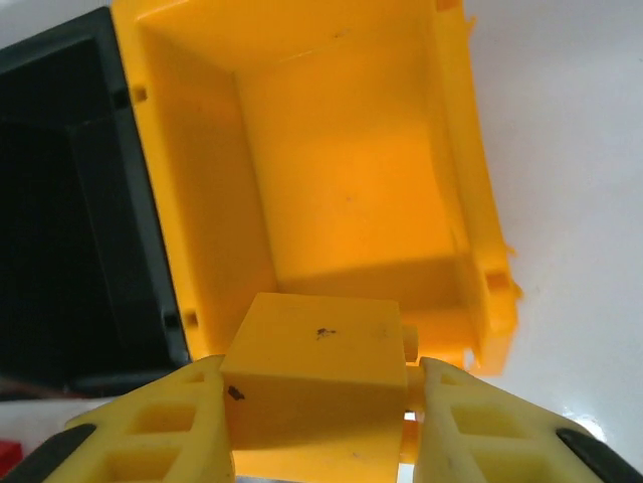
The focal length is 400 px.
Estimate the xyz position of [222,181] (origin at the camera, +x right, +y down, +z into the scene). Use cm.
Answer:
(-4.5, -2.8, 18.5)

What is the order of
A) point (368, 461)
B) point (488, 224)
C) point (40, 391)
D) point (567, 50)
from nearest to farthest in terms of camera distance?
point (368, 461) < point (488, 224) < point (567, 50) < point (40, 391)

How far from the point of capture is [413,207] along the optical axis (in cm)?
20.1

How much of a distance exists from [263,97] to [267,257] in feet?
0.28

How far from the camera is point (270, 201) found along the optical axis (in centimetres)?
22.0

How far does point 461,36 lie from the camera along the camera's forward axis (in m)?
0.12

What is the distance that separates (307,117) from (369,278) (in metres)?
0.09

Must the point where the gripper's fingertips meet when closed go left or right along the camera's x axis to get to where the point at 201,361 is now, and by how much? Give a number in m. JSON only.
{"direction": "left", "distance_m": 0.027}

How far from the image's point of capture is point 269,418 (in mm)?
77

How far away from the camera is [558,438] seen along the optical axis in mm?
61

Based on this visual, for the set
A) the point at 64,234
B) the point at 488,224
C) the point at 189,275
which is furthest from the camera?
the point at 64,234

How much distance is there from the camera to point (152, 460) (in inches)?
2.29

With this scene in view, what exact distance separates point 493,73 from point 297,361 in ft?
0.57

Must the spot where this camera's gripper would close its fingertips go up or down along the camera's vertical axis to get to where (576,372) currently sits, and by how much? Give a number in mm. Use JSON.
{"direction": "down", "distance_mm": 32}

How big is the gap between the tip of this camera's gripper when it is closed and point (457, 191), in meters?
0.08

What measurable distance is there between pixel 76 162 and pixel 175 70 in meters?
0.13

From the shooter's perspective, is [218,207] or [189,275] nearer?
[189,275]

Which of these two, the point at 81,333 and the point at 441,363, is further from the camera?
the point at 81,333

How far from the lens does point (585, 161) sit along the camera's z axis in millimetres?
182

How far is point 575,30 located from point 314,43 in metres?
0.12

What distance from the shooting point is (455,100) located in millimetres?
123

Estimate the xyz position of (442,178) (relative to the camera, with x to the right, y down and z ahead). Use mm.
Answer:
(58, -29, 184)

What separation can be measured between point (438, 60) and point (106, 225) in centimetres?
22.1

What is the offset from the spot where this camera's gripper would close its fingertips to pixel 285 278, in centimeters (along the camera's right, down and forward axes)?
(-2.0, -1.3, 13.0)

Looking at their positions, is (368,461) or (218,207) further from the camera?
(218,207)

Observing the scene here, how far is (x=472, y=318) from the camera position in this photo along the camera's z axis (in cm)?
17.2

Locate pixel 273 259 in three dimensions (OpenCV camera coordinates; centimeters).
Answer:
(-2.6, 1.0, 22.4)
